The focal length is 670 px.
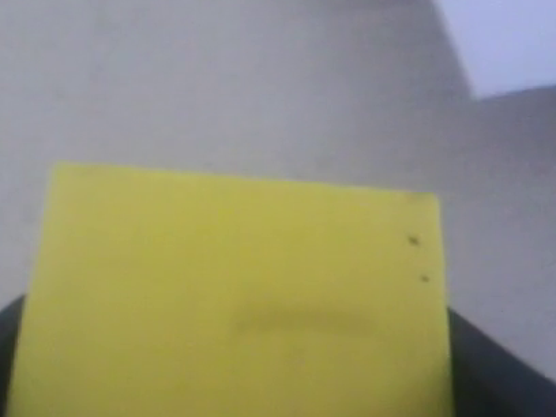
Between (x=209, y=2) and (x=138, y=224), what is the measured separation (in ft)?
0.45

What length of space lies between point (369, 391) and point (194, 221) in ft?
0.12

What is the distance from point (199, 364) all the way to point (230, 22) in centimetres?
14.7

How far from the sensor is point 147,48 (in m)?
0.21

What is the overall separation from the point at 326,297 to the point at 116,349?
31mm

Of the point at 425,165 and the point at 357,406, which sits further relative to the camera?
the point at 425,165

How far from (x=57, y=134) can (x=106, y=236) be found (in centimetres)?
10.2

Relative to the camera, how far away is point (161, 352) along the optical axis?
0.09 metres

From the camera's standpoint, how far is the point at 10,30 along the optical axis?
0.20 meters

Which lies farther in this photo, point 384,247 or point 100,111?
point 100,111

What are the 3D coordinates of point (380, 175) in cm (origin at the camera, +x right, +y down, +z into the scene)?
(3.0, -1.0, 19.9)

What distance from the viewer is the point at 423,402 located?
0.09 metres

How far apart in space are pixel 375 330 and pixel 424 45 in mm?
142

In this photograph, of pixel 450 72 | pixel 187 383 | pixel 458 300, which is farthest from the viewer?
pixel 450 72

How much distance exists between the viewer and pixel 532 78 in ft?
0.53

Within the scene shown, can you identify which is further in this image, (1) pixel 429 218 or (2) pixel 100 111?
(2) pixel 100 111

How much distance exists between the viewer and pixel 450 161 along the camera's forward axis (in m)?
0.21

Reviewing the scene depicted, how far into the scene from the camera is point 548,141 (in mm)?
214

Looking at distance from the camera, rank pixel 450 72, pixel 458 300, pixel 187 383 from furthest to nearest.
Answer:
pixel 450 72
pixel 458 300
pixel 187 383

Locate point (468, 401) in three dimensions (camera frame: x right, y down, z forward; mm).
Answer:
(23, 23, 85)

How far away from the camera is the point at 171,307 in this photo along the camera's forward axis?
0.10 m

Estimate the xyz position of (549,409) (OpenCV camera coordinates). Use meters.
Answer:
(0.032, 0.024, 0.083)

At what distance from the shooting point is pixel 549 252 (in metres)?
0.20
